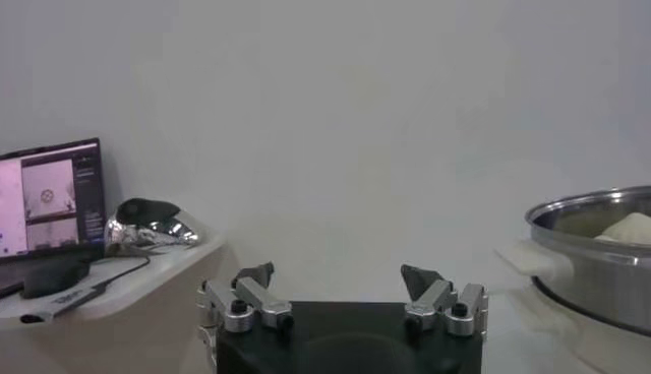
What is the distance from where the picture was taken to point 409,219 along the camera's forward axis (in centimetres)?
69.4

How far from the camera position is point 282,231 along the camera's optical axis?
73.3cm

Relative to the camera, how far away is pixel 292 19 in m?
0.697

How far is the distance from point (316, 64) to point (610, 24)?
55.3 cm

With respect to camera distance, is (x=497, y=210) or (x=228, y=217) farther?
(x=228, y=217)

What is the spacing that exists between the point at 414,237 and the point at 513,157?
0.822 ft

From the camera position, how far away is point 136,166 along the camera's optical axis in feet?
2.518

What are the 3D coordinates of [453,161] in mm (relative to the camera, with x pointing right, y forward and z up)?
(254, 673, 55)

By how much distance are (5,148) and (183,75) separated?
49.9 centimetres

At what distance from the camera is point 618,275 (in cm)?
27.8

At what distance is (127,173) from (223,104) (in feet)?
0.930

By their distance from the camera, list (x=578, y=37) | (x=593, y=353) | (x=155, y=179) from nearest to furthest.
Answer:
1. (x=593, y=353)
2. (x=578, y=37)
3. (x=155, y=179)

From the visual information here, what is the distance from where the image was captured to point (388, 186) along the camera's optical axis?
694mm

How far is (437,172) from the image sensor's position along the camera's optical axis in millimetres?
679

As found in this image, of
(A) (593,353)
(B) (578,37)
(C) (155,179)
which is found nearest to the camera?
(A) (593,353)

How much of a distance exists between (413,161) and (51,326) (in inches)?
38.67

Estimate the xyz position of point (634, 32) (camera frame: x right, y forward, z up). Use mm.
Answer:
(557, 603, 284)

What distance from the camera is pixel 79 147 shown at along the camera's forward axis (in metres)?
0.755

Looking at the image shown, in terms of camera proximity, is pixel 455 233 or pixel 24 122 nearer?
pixel 455 233

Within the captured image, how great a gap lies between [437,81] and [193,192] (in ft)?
1.885

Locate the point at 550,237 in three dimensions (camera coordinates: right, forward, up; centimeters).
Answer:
(22.8, 33.8, -5.0)

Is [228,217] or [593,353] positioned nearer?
[593,353]

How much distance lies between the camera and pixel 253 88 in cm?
71.7
